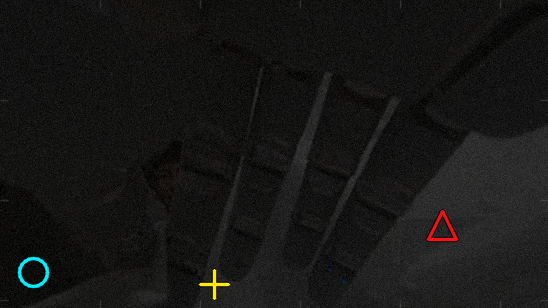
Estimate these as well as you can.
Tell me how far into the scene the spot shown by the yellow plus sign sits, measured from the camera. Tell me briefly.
About 85.8 cm from the camera.
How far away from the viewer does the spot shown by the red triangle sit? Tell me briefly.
Roughly 53.2 cm from the viewpoint.
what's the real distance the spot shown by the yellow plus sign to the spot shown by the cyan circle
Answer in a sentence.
That's roughly 109.0 cm.
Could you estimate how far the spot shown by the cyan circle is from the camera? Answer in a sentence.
It's 158.7 cm away.
